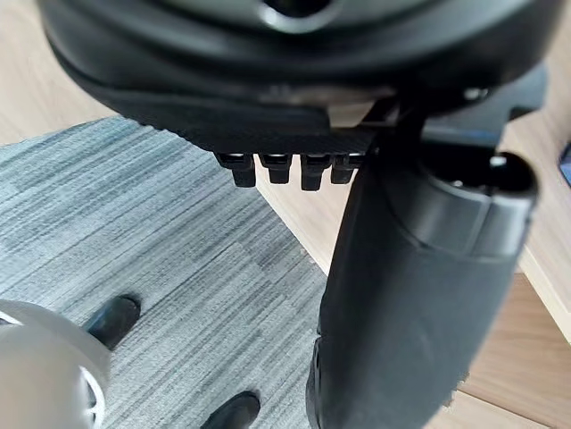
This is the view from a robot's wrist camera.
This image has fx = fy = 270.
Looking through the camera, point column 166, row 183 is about 58.1 centimetres away.
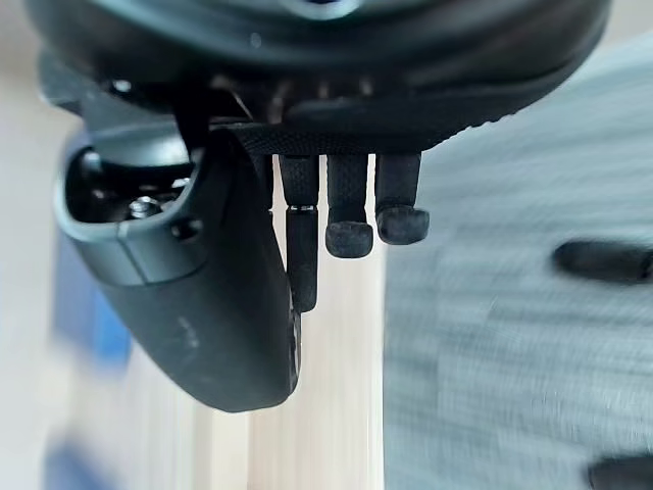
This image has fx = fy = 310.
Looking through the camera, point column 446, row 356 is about 58.2 centimetres away.
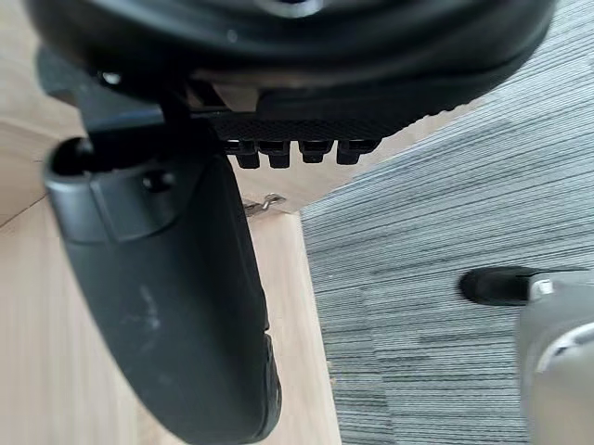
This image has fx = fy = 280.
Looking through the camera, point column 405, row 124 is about 7.4 centimetres away.
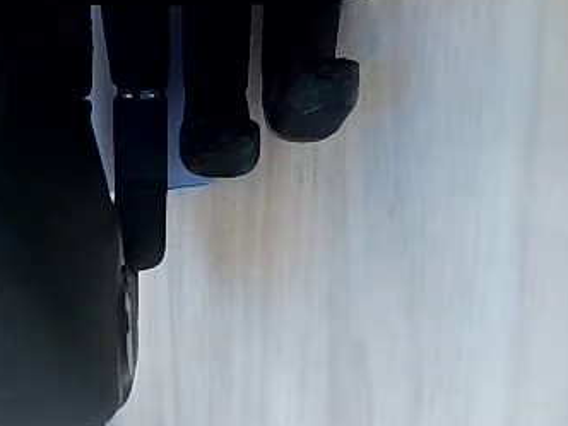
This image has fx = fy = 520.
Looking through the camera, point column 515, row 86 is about 10.3 centimetres away.
